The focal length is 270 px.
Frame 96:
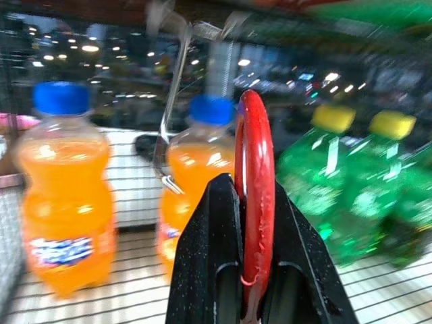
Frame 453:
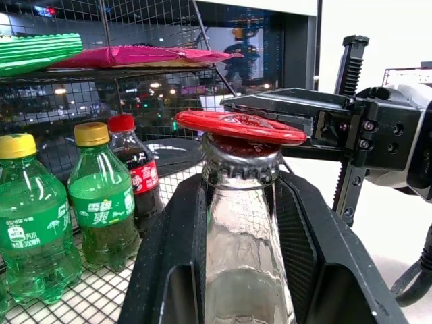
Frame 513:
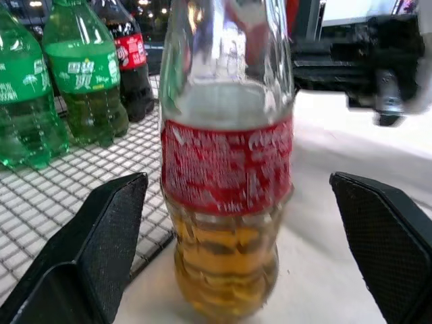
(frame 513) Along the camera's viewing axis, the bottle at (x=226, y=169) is 90 millimeters out.
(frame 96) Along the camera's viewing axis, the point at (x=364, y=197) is 253 millimeters out.
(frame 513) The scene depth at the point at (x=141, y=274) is 153 millimeters.
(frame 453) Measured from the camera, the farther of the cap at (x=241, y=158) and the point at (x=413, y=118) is the point at (x=413, y=118).
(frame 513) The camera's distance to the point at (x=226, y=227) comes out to 98 millimeters.
